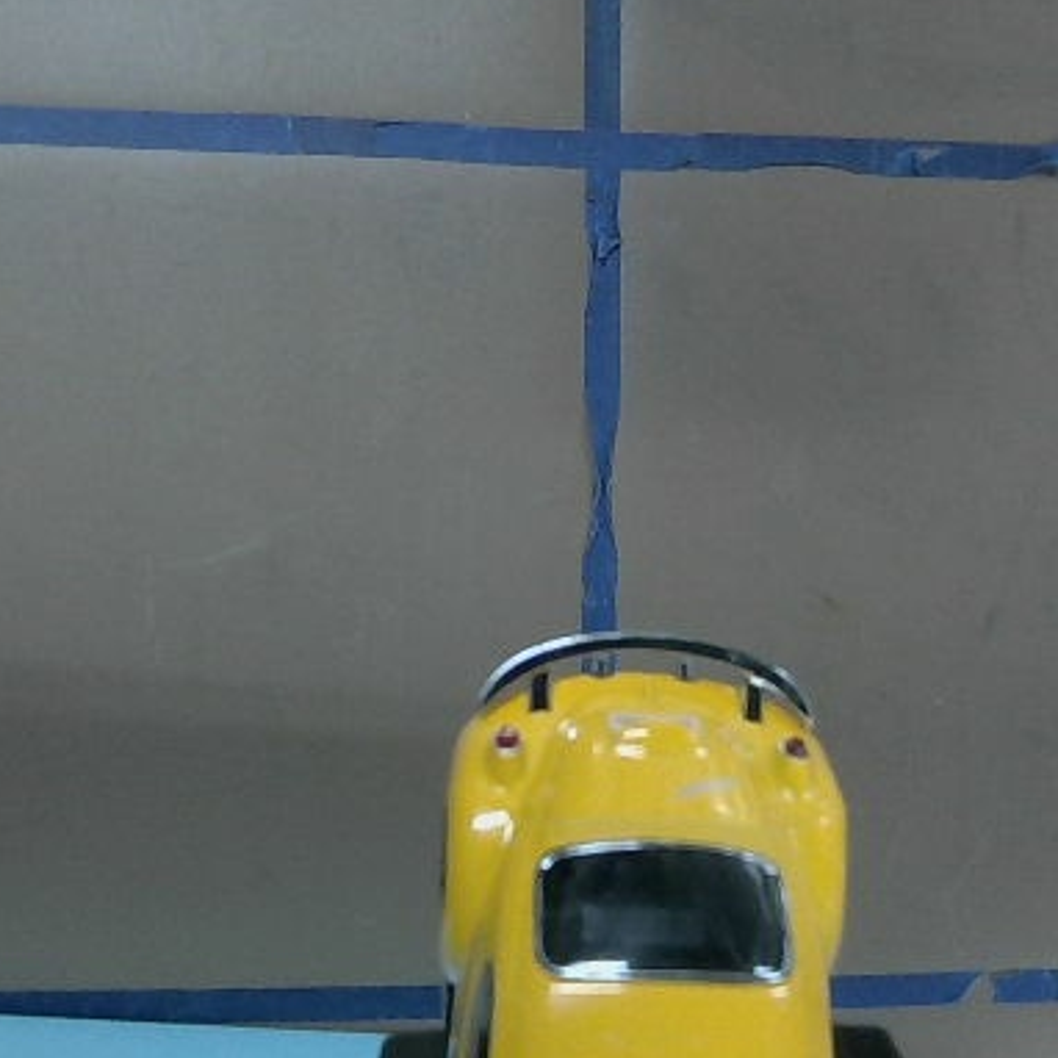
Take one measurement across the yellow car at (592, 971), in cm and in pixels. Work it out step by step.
True size ≈ 4.6 cm
Endpoints: (443, 963), (825, 985)
Size in the image = sqrt((825 - 443)^2 + (985 - 963)^2) = 383 px
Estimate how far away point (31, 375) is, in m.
0.34
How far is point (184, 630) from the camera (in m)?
0.35
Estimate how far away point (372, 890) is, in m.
0.36
